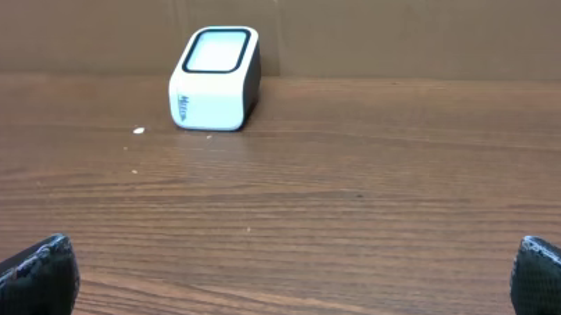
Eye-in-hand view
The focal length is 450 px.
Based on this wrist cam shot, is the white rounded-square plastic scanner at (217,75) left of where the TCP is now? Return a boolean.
True
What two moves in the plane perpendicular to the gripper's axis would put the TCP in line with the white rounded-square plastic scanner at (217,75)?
The in-plane displacement from the gripper axis to the white rounded-square plastic scanner at (217,75) amounts to 89 mm left and 124 mm down.
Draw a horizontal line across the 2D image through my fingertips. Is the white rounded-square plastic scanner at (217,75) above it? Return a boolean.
True.
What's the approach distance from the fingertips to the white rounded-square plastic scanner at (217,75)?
The white rounded-square plastic scanner at (217,75) is 411 mm ahead.
